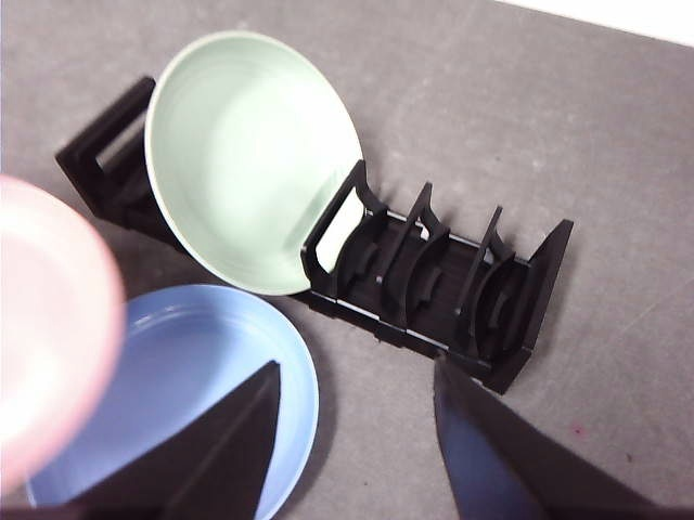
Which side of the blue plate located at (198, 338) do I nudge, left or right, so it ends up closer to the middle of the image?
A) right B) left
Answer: B
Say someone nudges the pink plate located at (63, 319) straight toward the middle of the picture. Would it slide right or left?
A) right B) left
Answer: A
